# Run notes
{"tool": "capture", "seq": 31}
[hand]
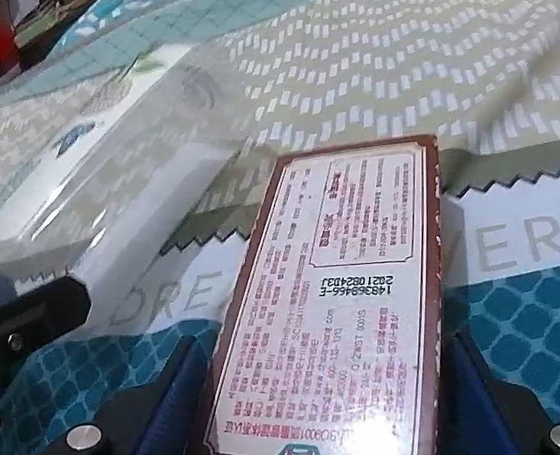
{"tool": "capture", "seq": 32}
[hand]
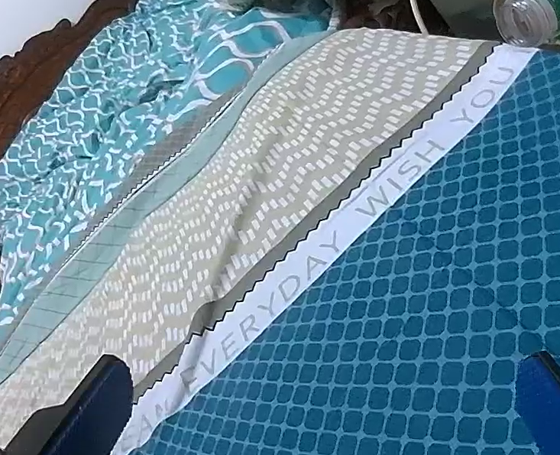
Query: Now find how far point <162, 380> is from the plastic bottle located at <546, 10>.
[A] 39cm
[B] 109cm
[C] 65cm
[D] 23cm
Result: [A]
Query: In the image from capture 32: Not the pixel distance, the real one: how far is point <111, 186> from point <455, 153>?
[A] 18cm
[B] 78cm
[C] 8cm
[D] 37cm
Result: [B]
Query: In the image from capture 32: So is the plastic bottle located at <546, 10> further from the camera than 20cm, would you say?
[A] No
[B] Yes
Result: [B]
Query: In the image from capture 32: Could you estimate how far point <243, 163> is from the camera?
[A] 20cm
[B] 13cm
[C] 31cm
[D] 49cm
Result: [D]
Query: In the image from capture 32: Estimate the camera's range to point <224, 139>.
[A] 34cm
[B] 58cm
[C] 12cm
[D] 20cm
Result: [B]
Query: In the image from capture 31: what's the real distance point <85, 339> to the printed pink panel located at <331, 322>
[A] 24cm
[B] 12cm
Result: [B]
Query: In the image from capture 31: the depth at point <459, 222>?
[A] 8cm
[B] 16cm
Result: [B]
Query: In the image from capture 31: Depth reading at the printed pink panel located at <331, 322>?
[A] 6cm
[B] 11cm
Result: [B]
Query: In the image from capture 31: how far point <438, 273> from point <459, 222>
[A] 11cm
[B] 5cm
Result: [B]
